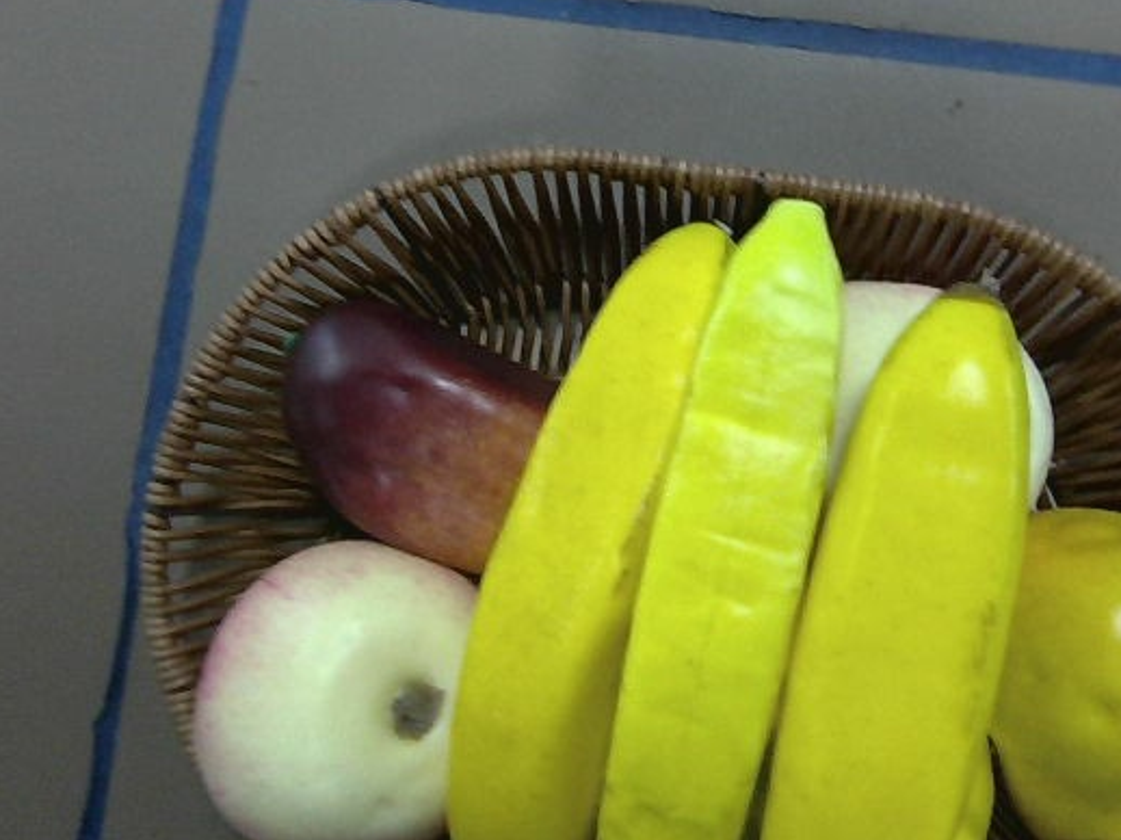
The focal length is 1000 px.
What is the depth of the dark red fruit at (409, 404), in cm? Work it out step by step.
Actual size ≈ 5.9 cm
Edge pixels: (359, 528), (441, 328)
Size in pixels = √((441 − 359)² + (528 − 328)²) = 216 px
Depth = focal length × actual size ÷ size in pixels = 1000 × 5.9 ÷ 216 = 27.3 cm
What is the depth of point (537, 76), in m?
0.329
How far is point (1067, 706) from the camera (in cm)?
22.9
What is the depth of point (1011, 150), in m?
0.316
